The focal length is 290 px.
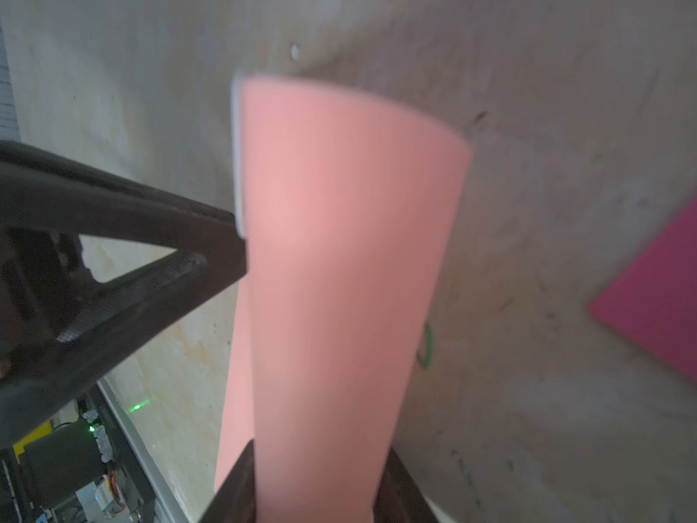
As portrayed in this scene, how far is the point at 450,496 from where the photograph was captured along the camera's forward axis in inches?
3.35

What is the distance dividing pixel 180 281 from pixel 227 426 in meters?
0.104

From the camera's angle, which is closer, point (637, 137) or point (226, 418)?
point (637, 137)

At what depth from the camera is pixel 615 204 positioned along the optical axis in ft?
0.191

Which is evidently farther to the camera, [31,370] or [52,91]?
[52,91]

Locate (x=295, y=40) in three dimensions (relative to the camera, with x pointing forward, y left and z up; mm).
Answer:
(89, 16, 61)

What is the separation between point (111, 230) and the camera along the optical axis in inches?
2.49

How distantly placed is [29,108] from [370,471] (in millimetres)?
415

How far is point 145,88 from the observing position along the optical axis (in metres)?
0.140

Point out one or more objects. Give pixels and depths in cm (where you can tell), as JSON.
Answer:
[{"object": "magenta sheet", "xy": [685, 294]}, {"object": "tabletop", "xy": [540, 135], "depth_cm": 6.2}, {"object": "green paperclip", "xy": [427, 347], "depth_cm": 8.2}, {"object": "salmon pink sheet", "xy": [350, 271]}]

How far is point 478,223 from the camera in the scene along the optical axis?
7.1 cm

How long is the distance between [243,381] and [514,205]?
0.406 ft

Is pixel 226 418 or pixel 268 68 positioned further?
pixel 226 418

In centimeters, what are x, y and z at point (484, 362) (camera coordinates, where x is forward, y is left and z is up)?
(7.4, -3.3, -2.3)

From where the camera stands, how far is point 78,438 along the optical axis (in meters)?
0.257

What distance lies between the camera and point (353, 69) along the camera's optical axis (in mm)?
81

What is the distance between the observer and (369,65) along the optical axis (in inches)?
3.09

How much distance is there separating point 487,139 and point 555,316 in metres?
0.038
